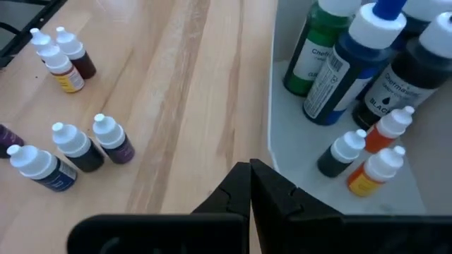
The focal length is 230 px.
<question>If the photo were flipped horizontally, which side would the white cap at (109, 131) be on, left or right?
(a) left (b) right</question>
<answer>(b)</answer>
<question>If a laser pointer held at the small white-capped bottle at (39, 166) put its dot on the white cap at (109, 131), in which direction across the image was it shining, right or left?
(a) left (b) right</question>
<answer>(b)</answer>
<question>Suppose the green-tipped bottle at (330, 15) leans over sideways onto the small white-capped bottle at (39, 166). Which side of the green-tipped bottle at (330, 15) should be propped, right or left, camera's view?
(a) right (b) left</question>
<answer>(b)</answer>
